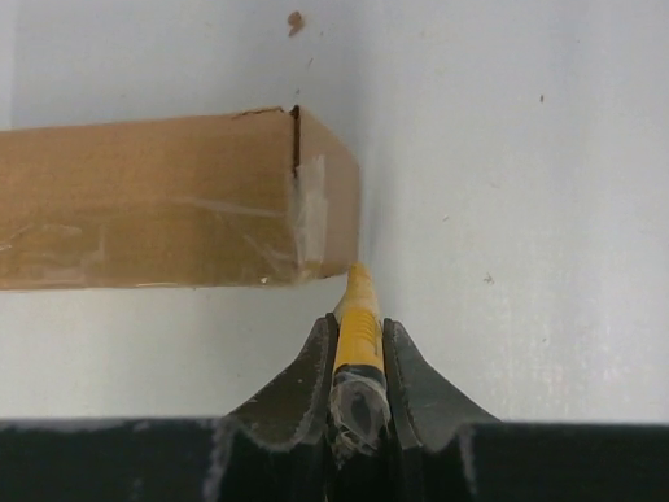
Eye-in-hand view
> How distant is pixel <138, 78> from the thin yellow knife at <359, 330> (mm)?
The distance is about 208mm.
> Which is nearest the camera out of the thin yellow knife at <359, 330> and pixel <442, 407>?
It's pixel <442, 407>.
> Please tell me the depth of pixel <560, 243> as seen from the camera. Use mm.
Around 217mm.
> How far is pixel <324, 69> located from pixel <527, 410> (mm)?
~183mm
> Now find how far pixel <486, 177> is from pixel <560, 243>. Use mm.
About 44mm apart.
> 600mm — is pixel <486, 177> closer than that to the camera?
yes
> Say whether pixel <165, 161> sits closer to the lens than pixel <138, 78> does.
yes
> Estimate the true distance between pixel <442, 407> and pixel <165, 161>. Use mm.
It comes to 110mm.
